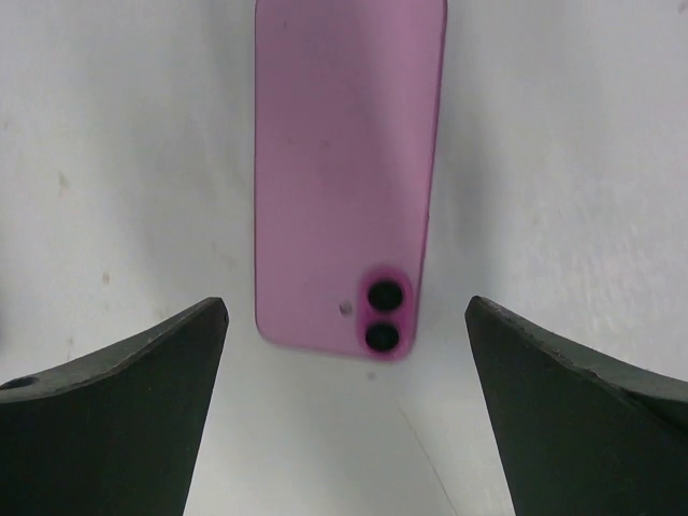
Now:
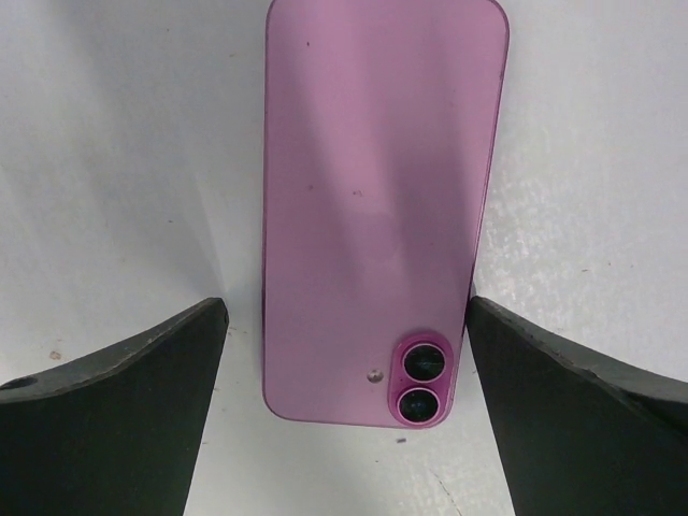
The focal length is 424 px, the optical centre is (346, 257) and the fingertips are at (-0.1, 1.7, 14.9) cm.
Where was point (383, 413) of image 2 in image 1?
[352, 343]
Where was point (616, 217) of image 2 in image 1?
[564, 170]
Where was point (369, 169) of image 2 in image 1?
[336, 124]
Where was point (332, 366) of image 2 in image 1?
[309, 297]
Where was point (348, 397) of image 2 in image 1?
[324, 327]
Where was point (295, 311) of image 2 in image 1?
[279, 247]
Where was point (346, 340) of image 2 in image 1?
[320, 273]
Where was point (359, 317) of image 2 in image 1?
[330, 253]
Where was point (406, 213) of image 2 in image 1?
[367, 161]
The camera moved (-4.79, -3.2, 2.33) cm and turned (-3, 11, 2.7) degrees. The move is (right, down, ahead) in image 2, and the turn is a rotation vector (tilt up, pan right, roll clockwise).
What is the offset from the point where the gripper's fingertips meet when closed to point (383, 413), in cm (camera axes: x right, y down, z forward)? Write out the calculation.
In image 1: (352, 343)
Lens distortion: small
With the camera's turn undone = (352, 343) rotated by (3, -11, -2.7) degrees = (274, 323)
Disparity in x = 274 − 383 = -109 px
Pixels from centre = 274 − 346 = -72 px
Depth = (focal length × move right − pixels from centre × move ahead) / disparity = (424 × (-4.79) − (-72) × 2.33) / (-109) = (-2030.96 − (-167.76)) / (-109) = -1863.2 / (-109) = 17.1 cm
Right of the camera = (x − centre x) × depth / focal length = (383 − 346) × 17.1 / 424 = 1.5 cm
Down from the camera = (y − centre y) × depth / focal length = (413 − 257) × 17.1 / 424 = 6.3 cm
Offset = (right, down, depth) − fingertips = (1.5, 6.3, 17.1) − (-0.1, 1.7, 14.9) = (1.6, 4.6, 2.2) cm
Between the fingers? no
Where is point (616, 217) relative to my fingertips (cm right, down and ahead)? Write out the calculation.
In image 1: (564, 170)
Lens distortion: small
With the camera's turn undone = (564, 170) rotated by (3, -11, -2.7) degrees = (467, 146)
Disparity in x = 467 − 616 = -149 px
Pixels from centre = 467 − 346 = 121 px
Depth = (focal length × move right − pixels from centre × move ahead) / disparity = (424 × (-4.79) − 121 × 2.33) / (-149) = (-2030.96 − 281.93) / (-149) = -2312.89 / (-149) = 15.5 cm
Right of the camera ≈ 10.1 cm
Down from the camera ≈ -1.4 cm
Offset = (right, down, depth) − fingertips = (10.1, -1.4, 15.5) − (-0.1, 1.7, 14.9) = (10.2, -3.1, 0.6) cm
Between the fingers? no
